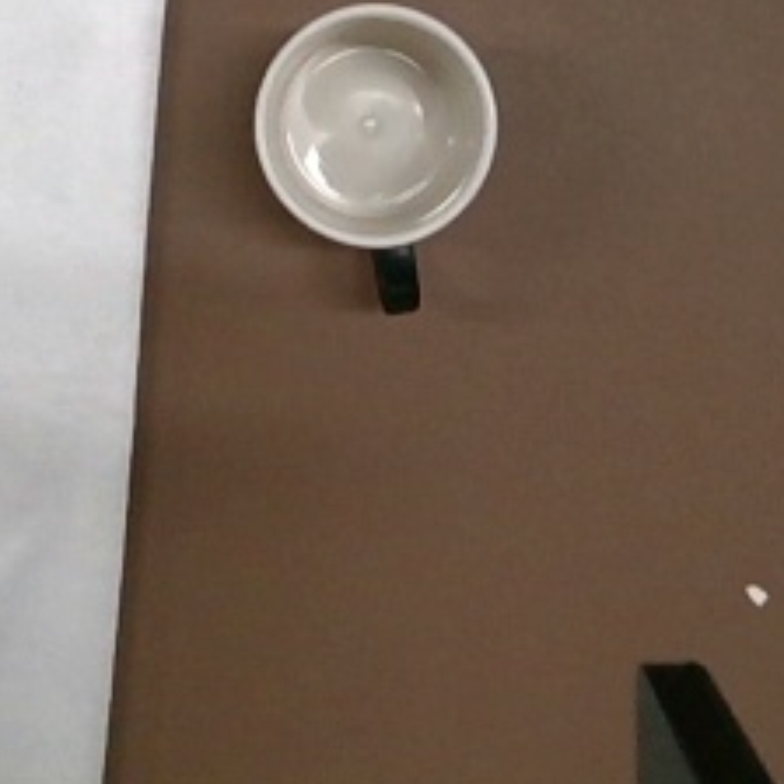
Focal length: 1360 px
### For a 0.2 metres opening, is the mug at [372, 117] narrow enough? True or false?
True

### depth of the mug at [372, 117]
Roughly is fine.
Around 24 inches.

